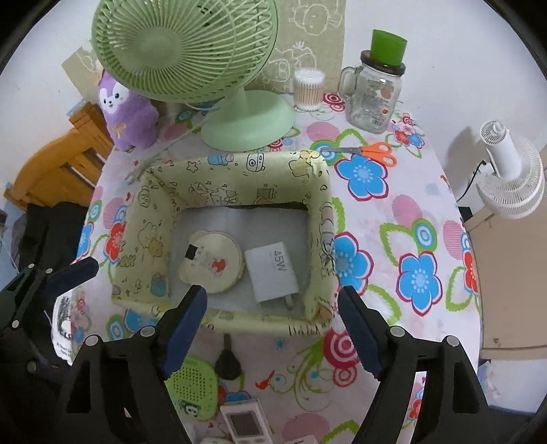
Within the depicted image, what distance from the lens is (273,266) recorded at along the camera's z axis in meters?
0.213

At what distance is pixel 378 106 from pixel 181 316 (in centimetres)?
36.2

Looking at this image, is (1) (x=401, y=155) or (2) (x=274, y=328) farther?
(1) (x=401, y=155)

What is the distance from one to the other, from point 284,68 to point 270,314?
0.433 meters

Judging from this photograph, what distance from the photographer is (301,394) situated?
19.0 centimetres

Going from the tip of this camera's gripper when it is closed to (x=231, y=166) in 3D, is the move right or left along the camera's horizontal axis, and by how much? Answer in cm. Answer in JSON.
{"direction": "left", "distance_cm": 4.0}

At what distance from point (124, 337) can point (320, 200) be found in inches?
12.63

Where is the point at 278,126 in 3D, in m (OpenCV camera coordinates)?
(0.010, -0.180, 0.320)

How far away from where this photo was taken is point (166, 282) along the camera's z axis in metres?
0.236

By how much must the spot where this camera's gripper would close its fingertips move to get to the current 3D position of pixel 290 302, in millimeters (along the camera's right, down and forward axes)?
(19, 38, 90)

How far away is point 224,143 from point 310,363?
34.5 centimetres

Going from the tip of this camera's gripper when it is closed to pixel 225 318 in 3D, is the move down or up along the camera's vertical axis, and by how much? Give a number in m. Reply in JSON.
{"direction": "down", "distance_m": 0.026}

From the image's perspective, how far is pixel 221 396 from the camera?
19.4 centimetres

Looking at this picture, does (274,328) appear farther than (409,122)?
No

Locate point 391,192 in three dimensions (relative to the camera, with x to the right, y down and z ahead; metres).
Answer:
(0.175, -0.060, 0.269)

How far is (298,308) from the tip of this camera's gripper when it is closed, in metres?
0.105

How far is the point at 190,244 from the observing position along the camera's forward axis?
0.249m

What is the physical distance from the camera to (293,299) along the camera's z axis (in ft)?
0.733

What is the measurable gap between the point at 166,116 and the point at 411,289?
578 mm

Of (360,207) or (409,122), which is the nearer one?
(360,207)

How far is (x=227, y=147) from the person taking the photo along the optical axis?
0.323 meters

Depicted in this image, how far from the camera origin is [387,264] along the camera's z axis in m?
0.234

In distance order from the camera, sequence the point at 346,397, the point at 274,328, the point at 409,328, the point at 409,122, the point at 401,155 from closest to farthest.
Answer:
the point at 274,328 → the point at 346,397 → the point at 409,328 → the point at 401,155 → the point at 409,122

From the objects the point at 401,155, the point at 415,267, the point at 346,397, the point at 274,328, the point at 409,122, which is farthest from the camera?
the point at 409,122

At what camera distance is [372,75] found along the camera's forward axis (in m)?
0.219

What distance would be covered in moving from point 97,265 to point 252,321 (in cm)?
14.3

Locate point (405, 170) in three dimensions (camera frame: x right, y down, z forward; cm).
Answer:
(21.8, -10.4, 28.2)
